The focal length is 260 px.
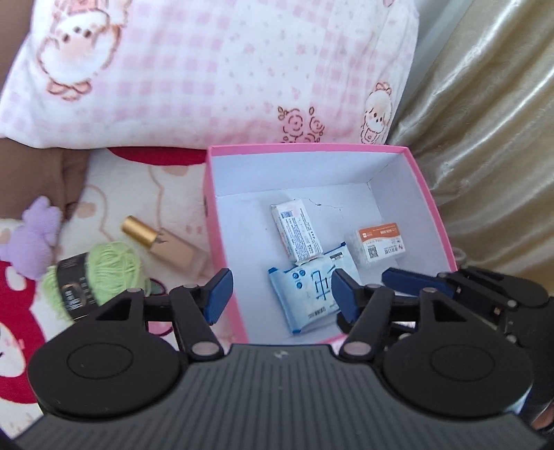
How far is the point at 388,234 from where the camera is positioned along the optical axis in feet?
1.178

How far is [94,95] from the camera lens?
0.188 m

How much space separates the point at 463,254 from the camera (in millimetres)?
572

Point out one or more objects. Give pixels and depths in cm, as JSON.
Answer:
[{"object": "orange-label packet", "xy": [379, 244], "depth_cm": 34.6}, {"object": "blue pouch", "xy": [308, 294], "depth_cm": 29.5}, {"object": "pink box", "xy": [248, 254], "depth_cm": 31.8}, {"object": "white packet", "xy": [300, 234], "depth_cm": 32.6}]

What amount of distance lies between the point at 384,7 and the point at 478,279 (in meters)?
0.415

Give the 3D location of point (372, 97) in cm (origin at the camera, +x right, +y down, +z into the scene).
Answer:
(15.9, -19.8, 38.9)

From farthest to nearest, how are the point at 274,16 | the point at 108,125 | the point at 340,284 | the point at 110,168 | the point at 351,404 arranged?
the point at 110,168
the point at 274,16
the point at 108,125
the point at 340,284
the point at 351,404

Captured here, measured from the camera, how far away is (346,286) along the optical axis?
118 millimetres

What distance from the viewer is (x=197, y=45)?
23.7cm

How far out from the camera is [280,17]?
25.9 cm

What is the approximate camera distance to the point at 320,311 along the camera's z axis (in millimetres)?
293

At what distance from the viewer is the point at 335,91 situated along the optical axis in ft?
1.146

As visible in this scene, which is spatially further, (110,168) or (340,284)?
(110,168)

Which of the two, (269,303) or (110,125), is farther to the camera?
(269,303)

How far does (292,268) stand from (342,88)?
0.271 metres

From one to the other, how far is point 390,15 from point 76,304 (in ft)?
1.918

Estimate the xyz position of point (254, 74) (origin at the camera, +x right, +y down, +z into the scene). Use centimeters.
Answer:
(-3.2, -17.7, 29.4)

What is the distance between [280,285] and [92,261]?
0.685 feet
